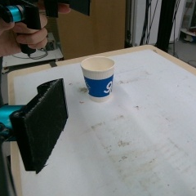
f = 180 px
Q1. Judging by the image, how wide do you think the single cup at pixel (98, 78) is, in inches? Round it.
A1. about 3 in

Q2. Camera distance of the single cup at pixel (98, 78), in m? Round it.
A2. about 0.39 m

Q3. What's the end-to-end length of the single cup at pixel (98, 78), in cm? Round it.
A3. about 11 cm

